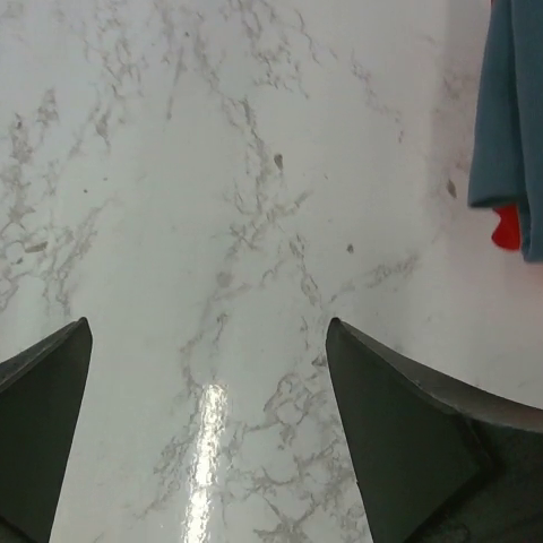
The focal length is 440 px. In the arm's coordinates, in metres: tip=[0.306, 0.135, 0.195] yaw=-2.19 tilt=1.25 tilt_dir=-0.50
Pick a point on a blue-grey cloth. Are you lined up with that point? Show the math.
Blue-grey cloth: pixel (525, 136)
Spot straight below the gripper: (297, 386)
Offset right in the image ≈ 0.122 m
Offset up in the image ≈ 0.079 m
Image right, in the arm's axes = (cos(yaw), sin(yaw)) = (cos(-2.19), sin(-2.19)) = (-0.580, -0.814)
Image up, in the arm's axes = (-sin(yaw), cos(yaw)) = (0.814, -0.580)
Move = offset right × image right + offset up × image up = 0.122 × (-0.580, -0.814) + 0.079 × (0.814, -0.580) = (-0.006, -0.145) m
Goal = tip + move = (0.306, 0.135) + (-0.006, -0.145) = (0.300, -0.010) m
Length of the move = √((-0.006)² + (-0.145)²) = 0.145 m
Lined up (within 0.02 m)? 0.145 ≥ 0.02, so no
